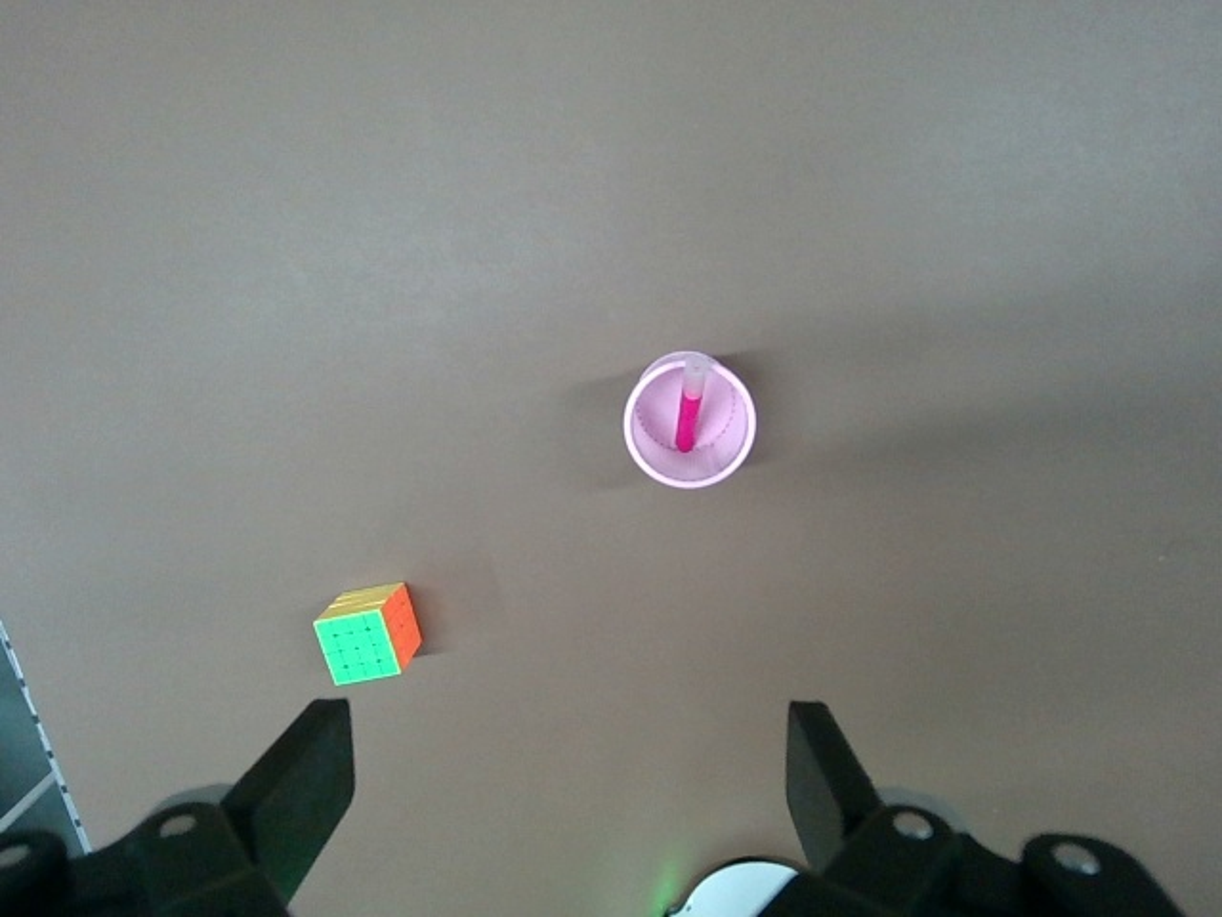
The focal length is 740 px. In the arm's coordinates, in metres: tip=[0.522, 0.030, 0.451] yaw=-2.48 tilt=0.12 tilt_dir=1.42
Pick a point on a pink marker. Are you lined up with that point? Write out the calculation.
Pink marker: pixel (697, 363)
Spot straight below the gripper: (645, 468)
Offset right in the picture: about 0.037 m
Offset up in the picture: about 0.073 m
Picture right, in the arm's axes = (cos(yaw), sin(yaw)) = (cos(-2.48), sin(-2.48)) = (-0.789, -0.614)
Picture up, in the arm's axes = (-sin(yaw), cos(yaw)) = (0.614, -0.789)
Move = offset right * picture right + offset up * picture up = 0.037 * (-0.789, -0.614) + 0.073 * (0.614, -0.789) = (0.016, -0.080) m
New position = tip + move = (0.522, 0.030) + (0.016, -0.080) = (0.538, -0.050) m
Distance to move = sqrt(0.016^2 + (-0.080)^2) = 0.082 m
Lined up (within 0.02 m)? 0.082 >= 0.02, so no
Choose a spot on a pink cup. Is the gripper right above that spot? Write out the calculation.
Pink cup: pixel (715, 459)
Spot straight below the gripper: (645, 468)
Offset right in the picture: about 0.051 m
Offset up in the picture: about -0.002 m
Picture right, in the arm's axes = (cos(yaw), sin(yaw)) = (cos(-2.48), sin(-2.48)) = (-0.789, -0.614)
Picture up, in the arm's axes = (-sin(yaw), cos(yaw)) = (0.614, -0.789)
Move = offset right * picture right + offset up * picture up = 0.051 * (-0.789, -0.614) + (-0.002) * (0.614, -0.789) = (-0.041, -0.030) m
New position = tip + move = (0.522, 0.030) + (-0.041, -0.030) = (0.481, 0.000) m
Distance to move = sqrt((-0.041)^2 + (-0.030)^2) = 0.051 m
Lined up (within 0.02 m)? 0.051 >= 0.02, so no
